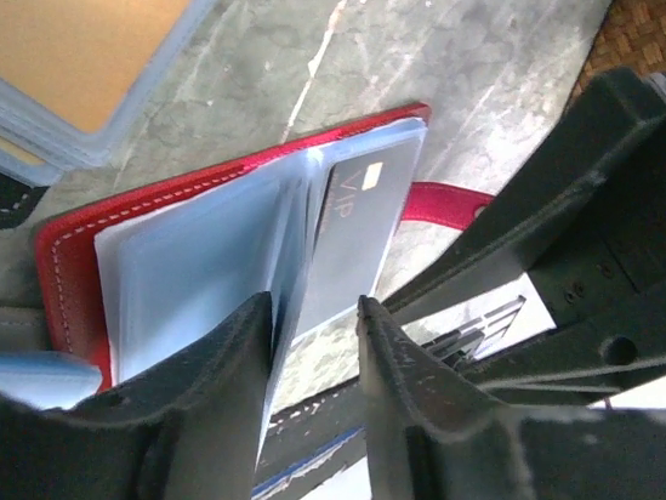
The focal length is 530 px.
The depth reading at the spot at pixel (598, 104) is 144 millimeters.
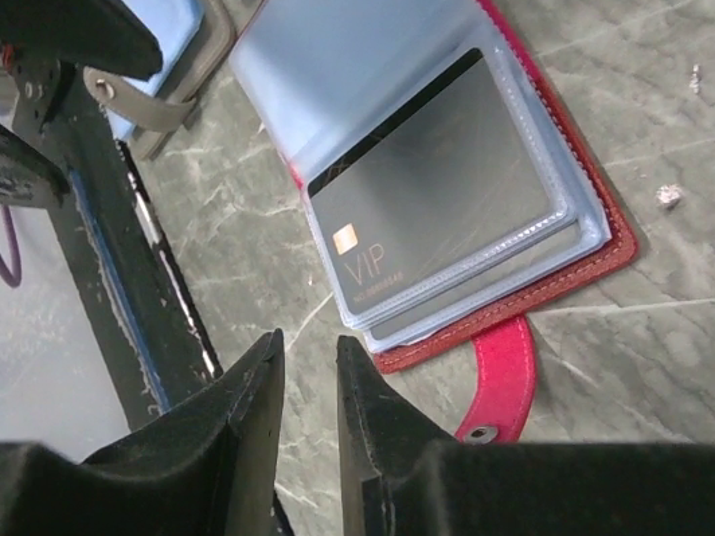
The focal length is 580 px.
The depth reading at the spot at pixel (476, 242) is 178 millimeters.
